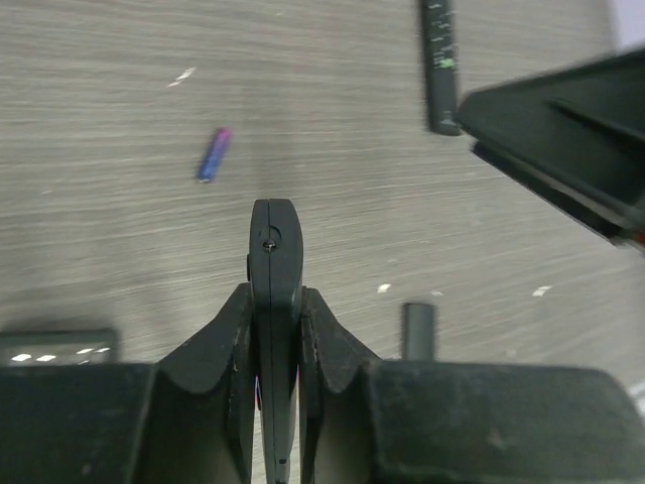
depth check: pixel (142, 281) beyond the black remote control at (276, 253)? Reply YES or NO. YES
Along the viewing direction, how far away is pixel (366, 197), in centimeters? 39.6 centimeters
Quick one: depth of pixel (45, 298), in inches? 9.9 inches
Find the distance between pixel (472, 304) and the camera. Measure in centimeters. 45.7 centimeters
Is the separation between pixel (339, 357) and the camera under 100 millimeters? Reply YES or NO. YES
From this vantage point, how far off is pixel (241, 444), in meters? 0.083 meters
